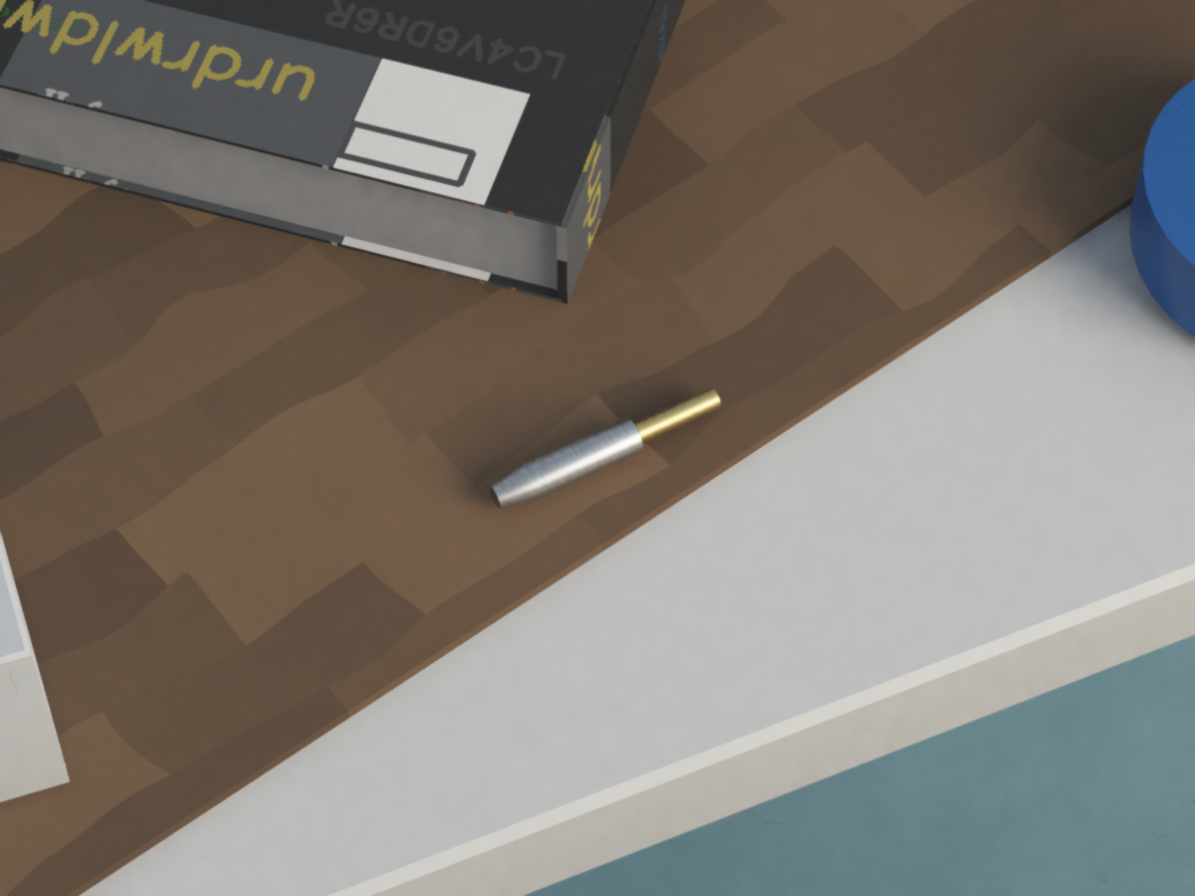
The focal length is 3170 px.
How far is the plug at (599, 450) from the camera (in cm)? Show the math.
Physical size ≈ 4.7 cm
Endpoints: (493, 498), (719, 396)
Size in the image = √((719 - 493)² + (498 - 396)²) = 248 px
Depth = focal length · physical size / size in the image = 3170 · 4.7 / 248 = 60.1 cm
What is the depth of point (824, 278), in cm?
61.4
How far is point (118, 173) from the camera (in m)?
0.62
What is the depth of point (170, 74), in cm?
60.9
